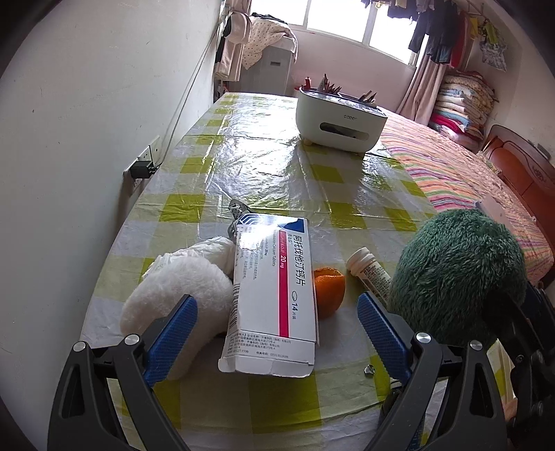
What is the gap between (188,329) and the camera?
9.8 centimetres

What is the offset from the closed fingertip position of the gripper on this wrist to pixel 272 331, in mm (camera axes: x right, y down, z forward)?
(-3, 26, -5)

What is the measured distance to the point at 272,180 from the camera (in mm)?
328

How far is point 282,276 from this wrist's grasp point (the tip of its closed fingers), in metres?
0.03

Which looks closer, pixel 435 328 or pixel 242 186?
pixel 435 328

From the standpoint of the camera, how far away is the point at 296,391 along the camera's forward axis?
0.462 feet

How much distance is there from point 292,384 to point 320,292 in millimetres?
85

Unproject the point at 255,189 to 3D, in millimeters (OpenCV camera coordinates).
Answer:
(-33, -68, 306)

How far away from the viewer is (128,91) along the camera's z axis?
14.59 inches

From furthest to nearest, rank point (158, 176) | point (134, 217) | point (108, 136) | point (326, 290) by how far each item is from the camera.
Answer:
point (108, 136)
point (158, 176)
point (134, 217)
point (326, 290)

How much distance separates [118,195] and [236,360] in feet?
1.89

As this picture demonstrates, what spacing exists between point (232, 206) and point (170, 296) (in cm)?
14.3

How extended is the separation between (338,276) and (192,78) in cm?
112.7

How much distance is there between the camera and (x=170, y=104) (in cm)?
65.6

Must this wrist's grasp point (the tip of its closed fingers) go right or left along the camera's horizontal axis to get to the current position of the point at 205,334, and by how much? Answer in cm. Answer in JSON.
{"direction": "left", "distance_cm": 5.1}

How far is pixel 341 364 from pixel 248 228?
152 millimetres

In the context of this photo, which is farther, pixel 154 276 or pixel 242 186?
pixel 242 186

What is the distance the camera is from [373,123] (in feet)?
1.24

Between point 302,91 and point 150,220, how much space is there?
0.39 metres

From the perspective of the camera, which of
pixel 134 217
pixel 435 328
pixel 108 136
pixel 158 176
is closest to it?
pixel 435 328

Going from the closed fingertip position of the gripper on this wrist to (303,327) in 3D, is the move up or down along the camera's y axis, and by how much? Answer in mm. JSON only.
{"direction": "down", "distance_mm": 29}

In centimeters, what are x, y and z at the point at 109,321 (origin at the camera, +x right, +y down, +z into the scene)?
(-16.2, 8.3, 14.4)

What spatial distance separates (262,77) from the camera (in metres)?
1.52

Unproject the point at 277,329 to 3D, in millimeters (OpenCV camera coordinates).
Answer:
(0, 60, 128)

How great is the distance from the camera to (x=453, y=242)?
3.35 inches

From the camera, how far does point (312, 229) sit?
0.880ft

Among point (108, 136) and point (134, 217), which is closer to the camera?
point (134, 217)
